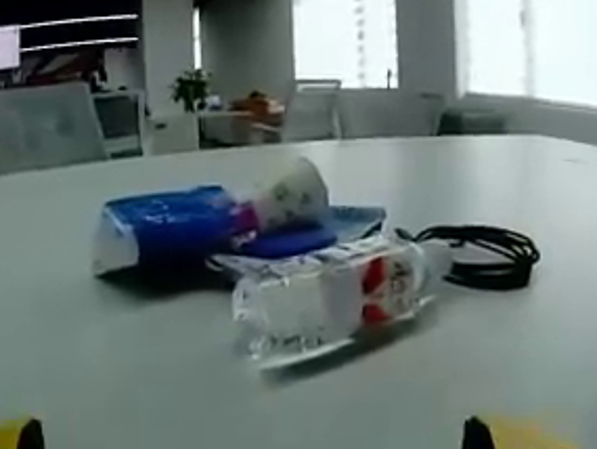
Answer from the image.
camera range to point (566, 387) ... 22.1 cm
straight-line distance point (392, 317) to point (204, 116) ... 349.2 cm
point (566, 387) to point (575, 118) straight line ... 240.6 cm
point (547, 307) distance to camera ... 31.9 cm
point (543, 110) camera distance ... 226.3 cm
